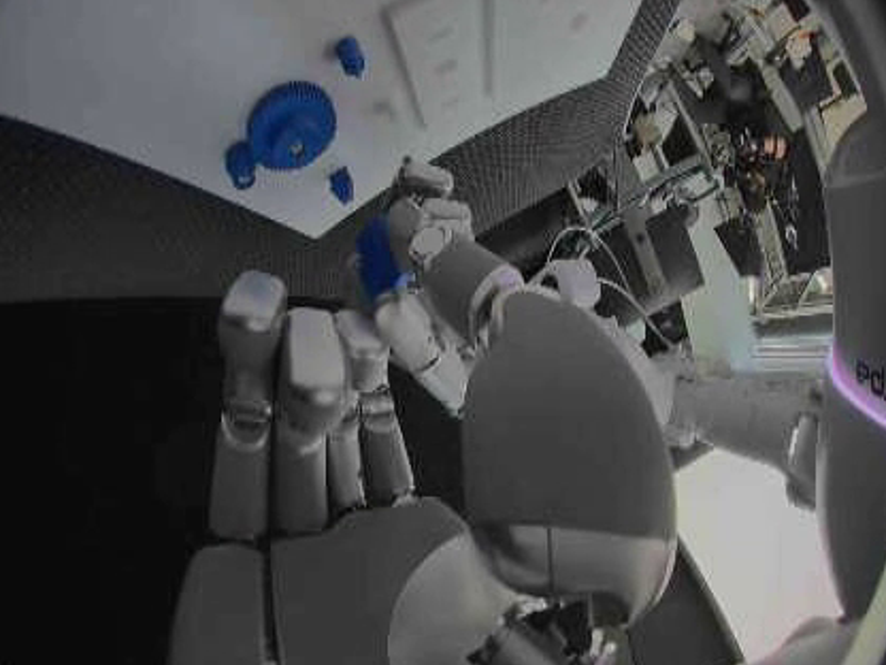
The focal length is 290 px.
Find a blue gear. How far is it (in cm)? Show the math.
Pixel: (292, 131)
Edge pixels: (291, 82), (291, 169)
Span in pixels = 169 - 82 = 87 px
Actual span ≈ 4.8 cm
Depth = focal length · actual span / span in pixels = 290 · 4.8 / 87 = 16.0 cm
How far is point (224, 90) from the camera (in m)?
0.118
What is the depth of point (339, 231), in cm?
36.0
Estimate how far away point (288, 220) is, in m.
0.274
